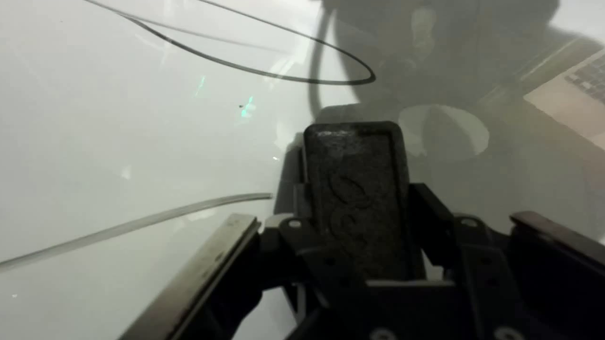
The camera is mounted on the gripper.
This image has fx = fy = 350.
Please identify which of pixel column 320, row 270 and pixel column 351, row 252 is nearest the camera. -> pixel column 320, row 270
Need depth of pixel column 401, row 261 from the camera. In cm, please. No need to be exact. -> 15 centimetres
Quick one: how much further out is pixel column 342, row 180 than pixel column 345, row 270? In cm, please. No need to be exact. -> 7 centimetres
How far does the camera sit from pixel column 254, row 240? In cm, please. No need to be exact. -> 11 centimetres
